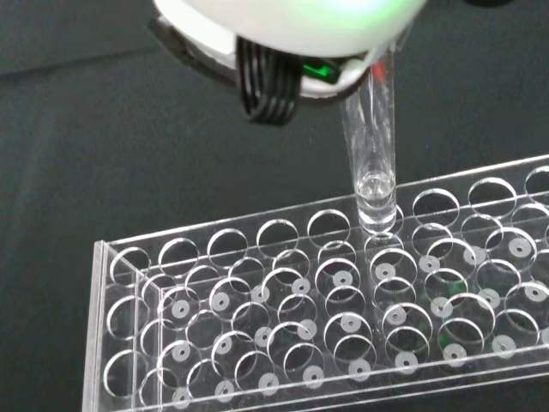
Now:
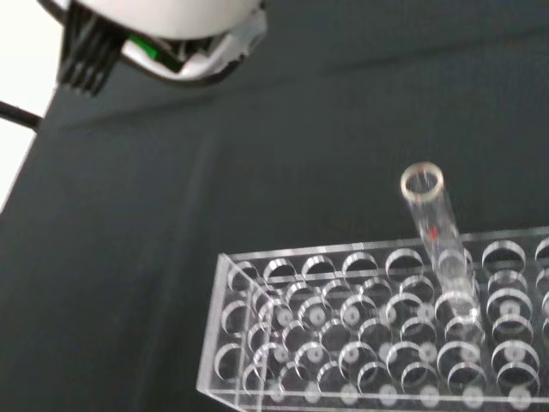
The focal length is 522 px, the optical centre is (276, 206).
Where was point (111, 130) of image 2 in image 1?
out of view
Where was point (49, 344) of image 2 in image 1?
out of view
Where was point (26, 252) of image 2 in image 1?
out of view
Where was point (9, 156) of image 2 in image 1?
out of view
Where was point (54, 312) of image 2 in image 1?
out of view
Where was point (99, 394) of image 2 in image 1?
out of view
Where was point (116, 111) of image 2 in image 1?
out of view
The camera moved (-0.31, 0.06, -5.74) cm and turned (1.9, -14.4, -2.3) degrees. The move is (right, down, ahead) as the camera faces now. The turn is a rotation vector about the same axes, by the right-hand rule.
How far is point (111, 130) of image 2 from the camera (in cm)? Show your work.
Same point in image 1: out of view, so can't triangulate
Depth by eye ≈ 56.8 cm
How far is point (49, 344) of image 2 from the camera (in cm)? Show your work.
Same point in image 1: out of view, so can't triangulate
Depth by eye ≈ 44.7 cm
